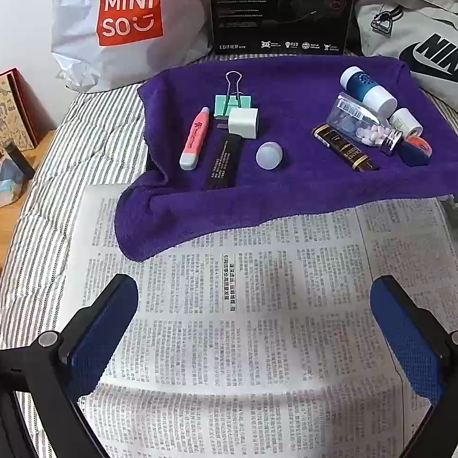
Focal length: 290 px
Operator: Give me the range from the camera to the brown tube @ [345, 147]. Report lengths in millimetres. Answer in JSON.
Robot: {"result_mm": 285}
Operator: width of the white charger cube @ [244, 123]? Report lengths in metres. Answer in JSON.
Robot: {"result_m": 0.031}
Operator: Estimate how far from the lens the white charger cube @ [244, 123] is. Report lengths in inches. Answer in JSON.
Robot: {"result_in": 11.3}
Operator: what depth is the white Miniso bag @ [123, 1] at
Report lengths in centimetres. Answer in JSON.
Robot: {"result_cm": 26.0}
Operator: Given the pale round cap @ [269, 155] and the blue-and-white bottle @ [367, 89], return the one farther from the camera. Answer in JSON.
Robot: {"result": "blue-and-white bottle"}
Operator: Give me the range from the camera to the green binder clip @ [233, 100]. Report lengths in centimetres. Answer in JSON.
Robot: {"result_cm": 31.8}
